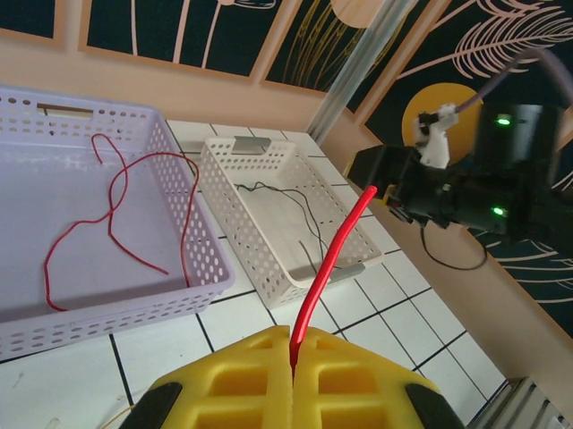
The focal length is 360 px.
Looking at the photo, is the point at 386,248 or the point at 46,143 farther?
the point at 386,248

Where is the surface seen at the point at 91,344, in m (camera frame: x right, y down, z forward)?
(-0.199, 0.132, 0.361)

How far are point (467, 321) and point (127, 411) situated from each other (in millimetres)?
670

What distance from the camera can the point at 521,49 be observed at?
628 millimetres

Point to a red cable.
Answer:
(322, 268)

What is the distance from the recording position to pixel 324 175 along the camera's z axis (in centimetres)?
83.4

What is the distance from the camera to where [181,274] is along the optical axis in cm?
46.4

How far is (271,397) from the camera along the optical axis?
6.0 cm

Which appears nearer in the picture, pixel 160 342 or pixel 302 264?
pixel 160 342

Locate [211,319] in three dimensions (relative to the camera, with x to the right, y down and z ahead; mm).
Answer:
(-92, 130, 444)

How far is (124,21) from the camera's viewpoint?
534 millimetres

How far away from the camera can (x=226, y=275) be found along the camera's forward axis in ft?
1.328

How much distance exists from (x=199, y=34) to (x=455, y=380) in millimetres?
724

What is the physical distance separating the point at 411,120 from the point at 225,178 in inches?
19.03

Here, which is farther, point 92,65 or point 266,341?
point 92,65

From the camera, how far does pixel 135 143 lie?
1.883 ft

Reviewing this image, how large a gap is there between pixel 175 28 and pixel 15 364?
523 millimetres

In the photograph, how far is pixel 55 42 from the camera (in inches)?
20.00
